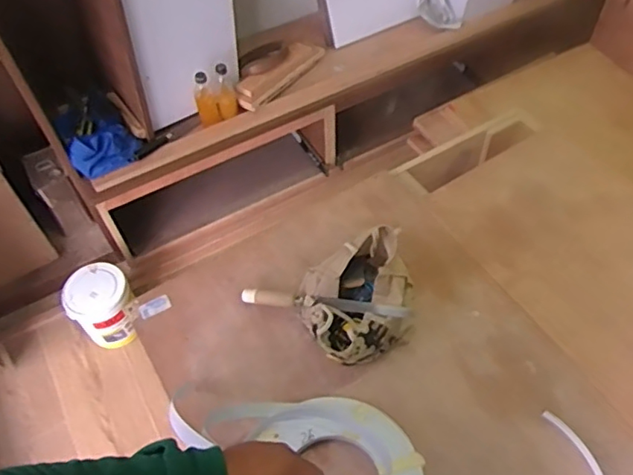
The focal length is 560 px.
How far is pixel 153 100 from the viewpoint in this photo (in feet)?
4.811

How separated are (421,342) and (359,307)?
13.4cm

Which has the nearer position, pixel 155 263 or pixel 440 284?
pixel 440 284

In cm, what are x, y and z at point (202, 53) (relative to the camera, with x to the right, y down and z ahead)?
(-30.2, -48.6, 147.9)

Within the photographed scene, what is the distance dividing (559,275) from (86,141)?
3.771 ft

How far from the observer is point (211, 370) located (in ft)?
3.085

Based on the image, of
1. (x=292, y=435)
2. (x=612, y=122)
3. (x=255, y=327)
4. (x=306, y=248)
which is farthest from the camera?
(x=612, y=122)

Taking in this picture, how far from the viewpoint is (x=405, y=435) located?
2.805ft

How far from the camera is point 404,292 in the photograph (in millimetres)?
922

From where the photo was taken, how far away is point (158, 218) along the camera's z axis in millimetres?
1729

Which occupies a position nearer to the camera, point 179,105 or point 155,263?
point 179,105

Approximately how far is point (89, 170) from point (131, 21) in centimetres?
39.6

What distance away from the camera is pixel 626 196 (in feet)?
3.815

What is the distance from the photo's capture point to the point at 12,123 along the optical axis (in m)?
1.440

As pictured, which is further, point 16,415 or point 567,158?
point 16,415

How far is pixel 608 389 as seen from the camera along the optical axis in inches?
36.45

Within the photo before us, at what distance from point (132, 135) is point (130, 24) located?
300mm

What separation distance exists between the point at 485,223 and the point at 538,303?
0.182 metres

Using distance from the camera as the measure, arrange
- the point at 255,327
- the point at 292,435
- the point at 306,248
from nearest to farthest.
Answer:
the point at 292,435, the point at 255,327, the point at 306,248

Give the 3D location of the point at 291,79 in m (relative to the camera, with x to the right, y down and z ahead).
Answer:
(-0.073, -0.461, 1.630)

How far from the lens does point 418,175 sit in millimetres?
1260

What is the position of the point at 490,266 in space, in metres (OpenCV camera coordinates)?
(0.322, 0.054, 1.034)

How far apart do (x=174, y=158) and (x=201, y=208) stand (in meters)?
0.260
